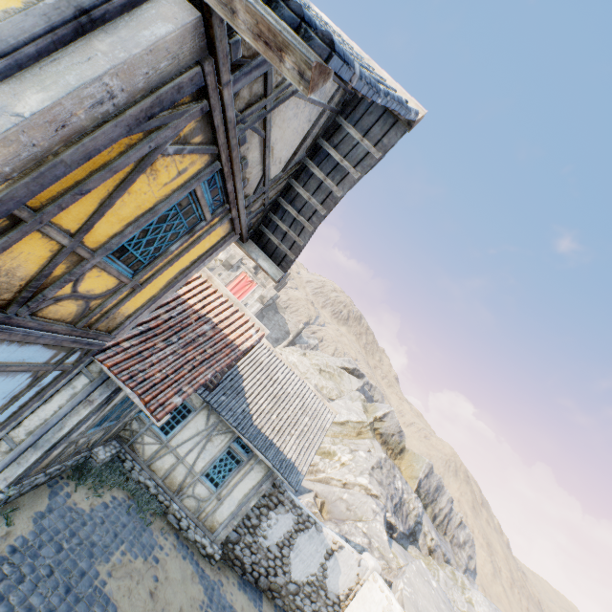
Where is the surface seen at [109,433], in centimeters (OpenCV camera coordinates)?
(-584, 380, 910)

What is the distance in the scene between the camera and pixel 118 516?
8.36 m

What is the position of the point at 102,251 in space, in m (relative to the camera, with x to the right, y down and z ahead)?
(-2.24, -0.59, 3.37)

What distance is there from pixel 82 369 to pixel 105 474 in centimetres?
476

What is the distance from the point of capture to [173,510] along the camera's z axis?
10.1 m

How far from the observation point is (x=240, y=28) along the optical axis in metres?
2.02

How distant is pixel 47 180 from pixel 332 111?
4.16 m

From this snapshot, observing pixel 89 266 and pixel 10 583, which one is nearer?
pixel 89 266

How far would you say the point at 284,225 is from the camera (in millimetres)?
6129

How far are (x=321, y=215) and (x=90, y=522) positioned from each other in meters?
9.13

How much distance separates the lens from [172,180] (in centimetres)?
343

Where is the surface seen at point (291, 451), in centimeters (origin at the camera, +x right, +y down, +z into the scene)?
(-55, 537, 1126)

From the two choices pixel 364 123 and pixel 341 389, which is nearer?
pixel 364 123

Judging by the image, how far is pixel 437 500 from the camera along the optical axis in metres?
31.6

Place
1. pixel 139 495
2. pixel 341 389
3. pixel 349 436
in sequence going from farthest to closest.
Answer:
pixel 341 389 > pixel 349 436 > pixel 139 495

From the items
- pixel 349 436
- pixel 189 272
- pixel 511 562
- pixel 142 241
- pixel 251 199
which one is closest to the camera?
pixel 142 241

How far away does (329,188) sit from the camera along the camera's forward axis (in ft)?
18.4

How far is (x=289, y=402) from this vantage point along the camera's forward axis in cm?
1253

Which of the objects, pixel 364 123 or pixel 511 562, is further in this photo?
pixel 511 562

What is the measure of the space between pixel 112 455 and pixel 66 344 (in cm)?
756

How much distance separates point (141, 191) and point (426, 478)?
36.3m

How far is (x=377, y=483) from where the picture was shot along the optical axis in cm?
2206

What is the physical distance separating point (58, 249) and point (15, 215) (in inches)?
25.2
